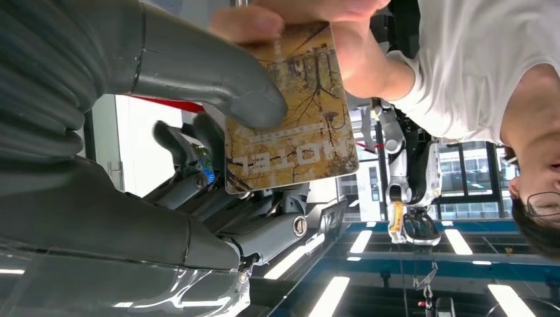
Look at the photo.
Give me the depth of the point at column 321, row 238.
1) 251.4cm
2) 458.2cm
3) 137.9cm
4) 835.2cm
2
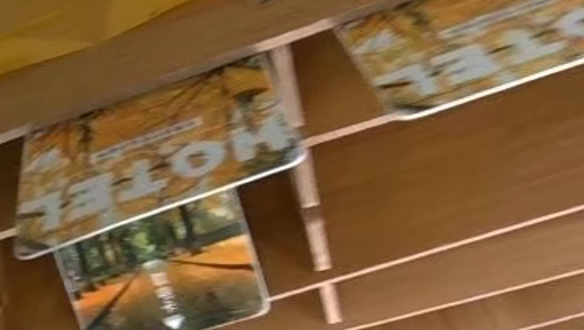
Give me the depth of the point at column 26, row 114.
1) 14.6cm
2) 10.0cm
1
